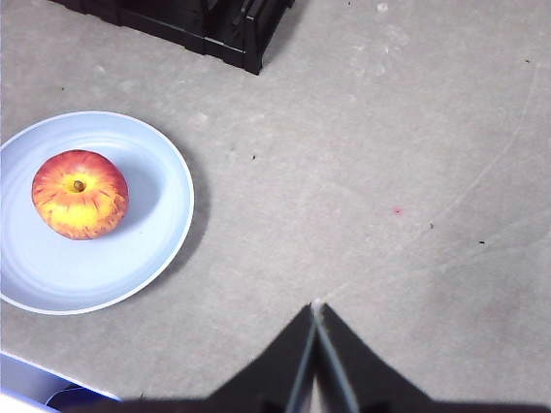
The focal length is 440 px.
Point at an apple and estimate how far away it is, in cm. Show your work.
Position in the image: (81, 196)
Endpoints: (49, 225), (111, 163)
Span in the image = sqrt((111 - 49)^2 + (225 - 163)^2) = 88 px
Physical span: about 7.1 cm
Depth = focal length * physical span / span in the image = 440 * 7.1 / 88 = 35.5 cm
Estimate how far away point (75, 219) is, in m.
0.358
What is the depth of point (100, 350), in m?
0.383
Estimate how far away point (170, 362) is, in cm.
38.5
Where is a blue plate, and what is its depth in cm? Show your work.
Position in the image: (56, 275)
Endpoints: (96, 309), (98, 112)
Span in the image = sqrt((98 - 96)^2 + (309 - 112)^2) = 197 px
Physical span: about 19.0 cm
Depth = focal length * physical span / span in the image = 440 * 19.0 / 197 = 42.4 cm
